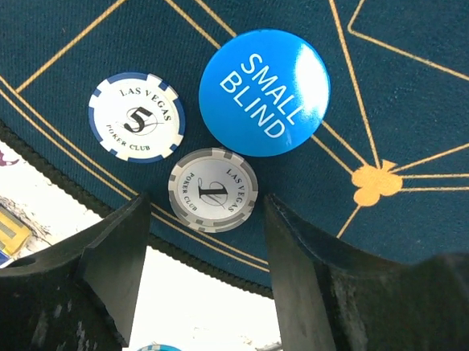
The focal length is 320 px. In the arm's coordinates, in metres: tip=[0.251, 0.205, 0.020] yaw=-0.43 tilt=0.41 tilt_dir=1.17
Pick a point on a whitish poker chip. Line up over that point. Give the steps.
Whitish poker chip: pixel (136, 110)
Spot straight below the gripper: (205, 201)
Error right in the image ≈ -0.026 m
Error up in the image ≈ 0.045 m
Image right, in the arm's axes = (cos(yaw), sin(yaw)) = (cos(-0.43), sin(-0.43)) = (0.909, -0.417)
Image up, in the arm's axes = (-sin(yaw), cos(yaw)) = (0.417, 0.909)
Move = error right × image right + error up × image up = -0.026 × (0.909, -0.417) + 0.045 × (0.417, 0.909) = (-0.005, 0.052) m
Goal = tip + move = (0.251, 0.205) + (-0.005, 0.052) = (0.246, 0.257) m
Length of the move = √((-0.005)² + 0.052²) = 0.052 m
Lined up before the move (within 0.02 m)? 0.052 ≥ 0.02, so no
